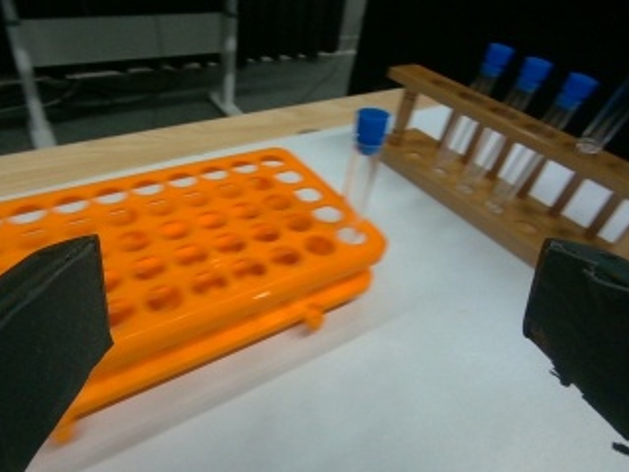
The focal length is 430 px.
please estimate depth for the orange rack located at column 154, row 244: 21.8cm
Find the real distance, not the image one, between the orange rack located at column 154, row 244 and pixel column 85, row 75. 205.9cm
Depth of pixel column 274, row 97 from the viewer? 207.0cm
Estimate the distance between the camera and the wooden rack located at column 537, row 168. 36.7cm
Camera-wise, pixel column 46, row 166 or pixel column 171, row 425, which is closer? pixel column 171, row 425
